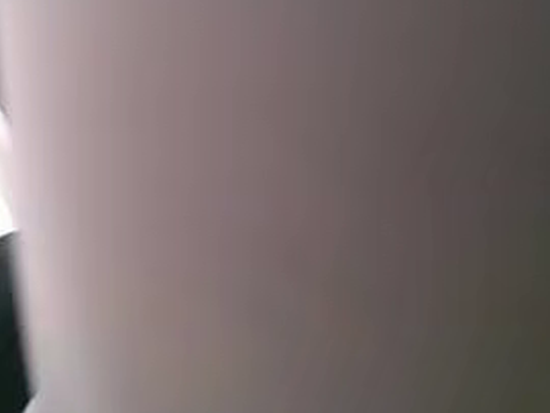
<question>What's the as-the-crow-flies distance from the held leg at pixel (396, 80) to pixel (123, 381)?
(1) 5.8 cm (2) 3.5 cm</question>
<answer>2</answer>
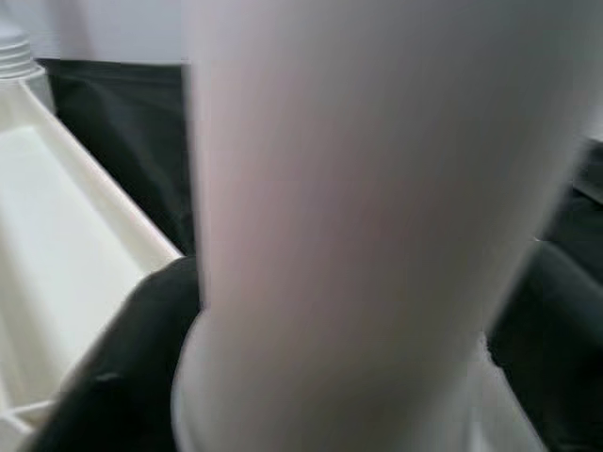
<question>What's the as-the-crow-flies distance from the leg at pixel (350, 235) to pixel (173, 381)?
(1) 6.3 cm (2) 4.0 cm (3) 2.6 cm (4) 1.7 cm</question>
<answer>2</answer>
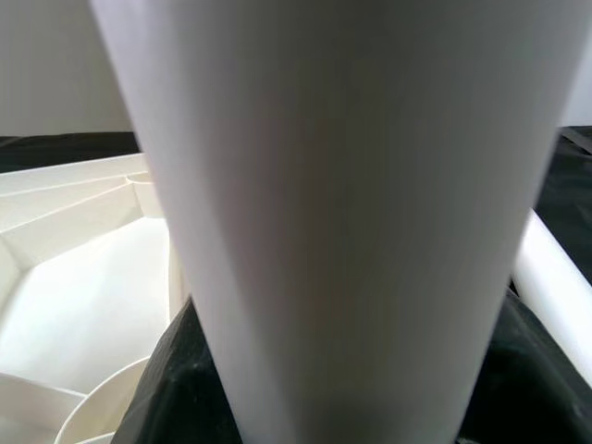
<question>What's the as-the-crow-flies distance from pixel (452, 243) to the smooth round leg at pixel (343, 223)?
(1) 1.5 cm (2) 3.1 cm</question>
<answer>1</answer>
